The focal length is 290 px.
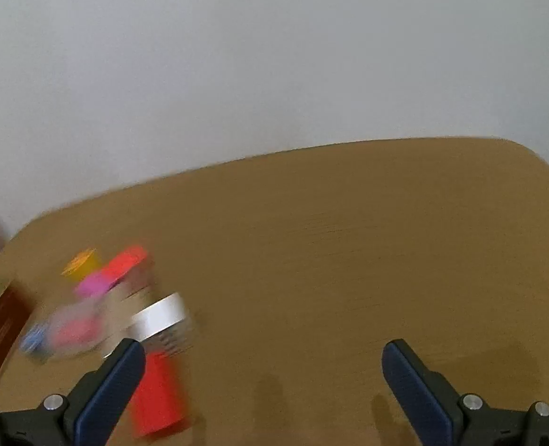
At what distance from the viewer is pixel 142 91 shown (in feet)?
1.414

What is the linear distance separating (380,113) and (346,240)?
27.6cm

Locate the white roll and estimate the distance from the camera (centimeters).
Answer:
(159, 316), 18.3 centimeters

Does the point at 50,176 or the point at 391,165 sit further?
the point at 50,176

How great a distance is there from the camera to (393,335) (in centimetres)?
15.9

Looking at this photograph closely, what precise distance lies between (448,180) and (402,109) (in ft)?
0.586

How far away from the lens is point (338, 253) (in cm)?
23.2

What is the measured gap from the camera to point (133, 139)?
486 millimetres

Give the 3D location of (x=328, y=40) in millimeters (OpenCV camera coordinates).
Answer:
(80, -269, 363)

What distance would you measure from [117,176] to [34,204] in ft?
1.129

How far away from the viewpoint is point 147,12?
1.142 ft

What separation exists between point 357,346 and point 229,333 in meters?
0.088

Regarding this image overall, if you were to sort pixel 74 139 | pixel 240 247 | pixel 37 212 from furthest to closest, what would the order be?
pixel 37 212 → pixel 74 139 → pixel 240 247

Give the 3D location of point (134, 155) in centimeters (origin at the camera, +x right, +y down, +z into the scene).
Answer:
(-26.6, -13.4, 50.3)

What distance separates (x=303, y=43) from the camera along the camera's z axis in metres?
0.370

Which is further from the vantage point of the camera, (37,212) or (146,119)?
(37,212)

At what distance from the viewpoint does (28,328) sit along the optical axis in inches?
9.10

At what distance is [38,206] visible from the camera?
60.4cm

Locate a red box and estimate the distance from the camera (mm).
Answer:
[159,394], 149 mm
